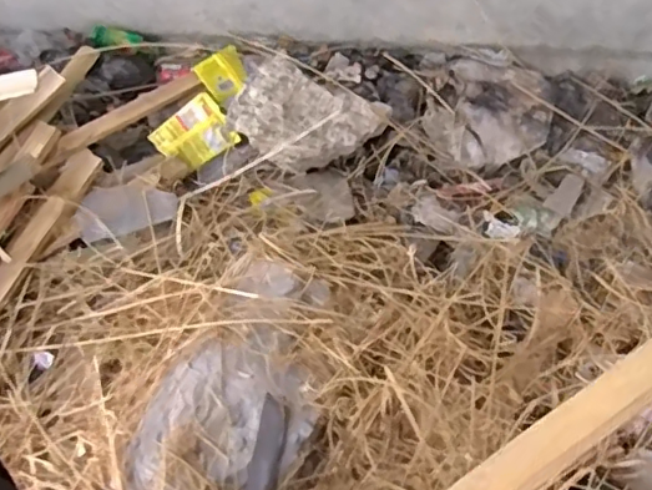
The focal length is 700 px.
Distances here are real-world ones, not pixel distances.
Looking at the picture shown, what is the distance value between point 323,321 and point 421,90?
508 millimetres

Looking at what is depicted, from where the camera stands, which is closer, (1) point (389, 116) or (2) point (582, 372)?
(2) point (582, 372)

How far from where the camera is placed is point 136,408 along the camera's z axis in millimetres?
848

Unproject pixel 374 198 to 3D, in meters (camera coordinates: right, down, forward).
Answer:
(0.076, -0.072, 1.103)

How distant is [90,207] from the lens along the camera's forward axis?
41.22 inches

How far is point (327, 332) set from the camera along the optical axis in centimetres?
86.7

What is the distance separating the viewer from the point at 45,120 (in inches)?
43.14

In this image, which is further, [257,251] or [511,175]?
[511,175]

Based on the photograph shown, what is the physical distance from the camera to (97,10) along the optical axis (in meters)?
1.154

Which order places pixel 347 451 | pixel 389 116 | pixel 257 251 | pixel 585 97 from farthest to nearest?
pixel 585 97 > pixel 389 116 > pixel 257 251 > pixel 347 451

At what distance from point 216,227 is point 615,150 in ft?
2.219

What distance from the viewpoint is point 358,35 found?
1197mm

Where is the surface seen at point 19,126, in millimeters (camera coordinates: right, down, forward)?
(-466, -180, 1063)

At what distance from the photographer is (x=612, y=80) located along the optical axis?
49.60 inches

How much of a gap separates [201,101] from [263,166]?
0.507 ft

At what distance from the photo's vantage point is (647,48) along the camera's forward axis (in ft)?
4.016

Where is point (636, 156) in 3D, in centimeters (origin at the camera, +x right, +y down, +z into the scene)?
(51.3, -14.6, 116.6)

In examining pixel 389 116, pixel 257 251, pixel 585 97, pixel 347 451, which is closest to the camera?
pixel 347 451

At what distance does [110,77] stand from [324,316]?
60.7cm

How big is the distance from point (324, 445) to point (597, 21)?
2.800 ft

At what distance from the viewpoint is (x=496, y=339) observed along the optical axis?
2.920 feet

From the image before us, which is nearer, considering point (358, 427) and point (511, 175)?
point (358, 427)

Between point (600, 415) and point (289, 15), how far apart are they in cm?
97.4
